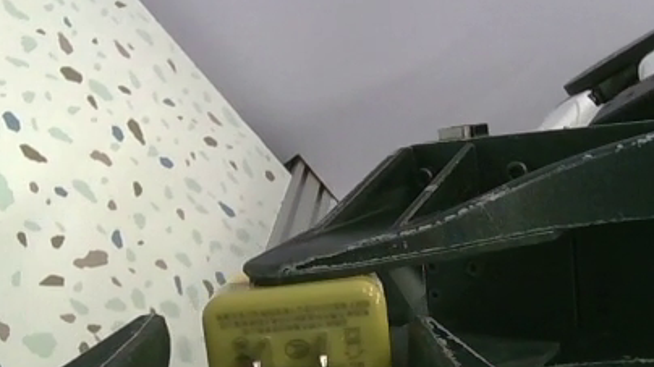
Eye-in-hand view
Say how far the tool tip is from the plug located at column 297, row 341. Answer in centimetres.
Roughly 1.2 centimeters.
